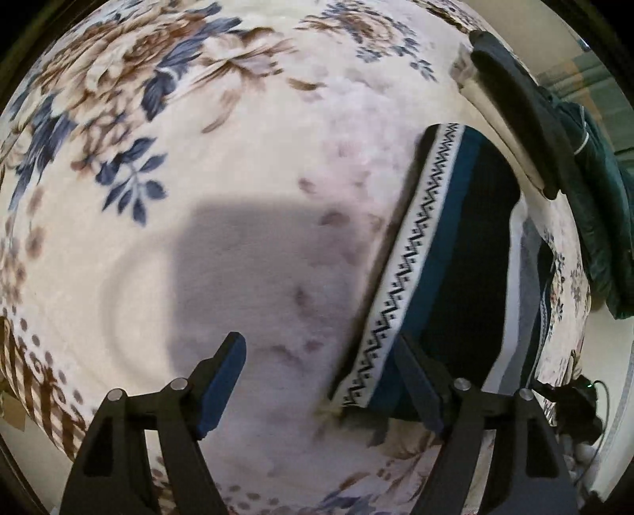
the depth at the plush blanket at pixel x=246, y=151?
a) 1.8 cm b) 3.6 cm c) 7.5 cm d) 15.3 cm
d
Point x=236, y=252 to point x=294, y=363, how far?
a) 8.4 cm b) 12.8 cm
a
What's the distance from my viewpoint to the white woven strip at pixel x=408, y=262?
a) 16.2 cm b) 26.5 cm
a
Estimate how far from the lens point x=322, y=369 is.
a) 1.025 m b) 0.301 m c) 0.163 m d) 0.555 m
c
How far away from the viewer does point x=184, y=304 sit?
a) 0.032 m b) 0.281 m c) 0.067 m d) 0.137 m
d
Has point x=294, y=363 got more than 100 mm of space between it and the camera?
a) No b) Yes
b
